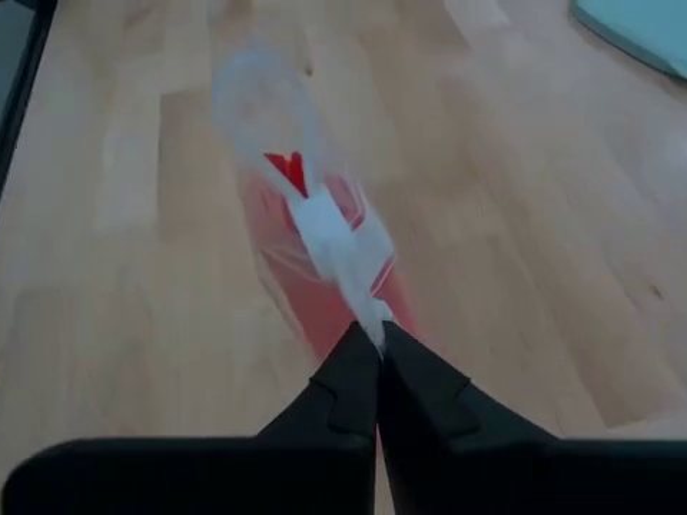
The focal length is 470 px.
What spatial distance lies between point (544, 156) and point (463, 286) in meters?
0.117

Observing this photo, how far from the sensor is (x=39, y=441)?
0.755 ft

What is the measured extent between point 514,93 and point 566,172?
0.271 feet

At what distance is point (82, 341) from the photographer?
0.260 metres

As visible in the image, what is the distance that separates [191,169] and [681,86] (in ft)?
1.171

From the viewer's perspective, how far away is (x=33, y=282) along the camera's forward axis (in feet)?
0.936

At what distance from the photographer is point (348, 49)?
39.4cm

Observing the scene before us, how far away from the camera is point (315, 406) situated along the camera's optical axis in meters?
0.065

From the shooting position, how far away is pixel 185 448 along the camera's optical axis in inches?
1.37

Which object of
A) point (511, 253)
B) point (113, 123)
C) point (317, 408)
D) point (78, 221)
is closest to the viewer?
point (317, 408)

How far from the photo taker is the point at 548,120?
328mm

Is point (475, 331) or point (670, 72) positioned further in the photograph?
point (670, 72)

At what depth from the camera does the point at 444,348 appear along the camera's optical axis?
0.794 feet

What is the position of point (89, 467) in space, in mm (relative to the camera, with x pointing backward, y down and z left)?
(-35, 16, 19)

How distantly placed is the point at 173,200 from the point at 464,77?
23.6 centimetres

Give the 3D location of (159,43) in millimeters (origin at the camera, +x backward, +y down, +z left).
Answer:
(-425, -199, 171)

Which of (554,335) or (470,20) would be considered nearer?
(554,335)

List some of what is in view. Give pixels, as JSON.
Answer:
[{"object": "bandage", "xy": [304, 251]}, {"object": "clear bag", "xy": [357, 298]}]
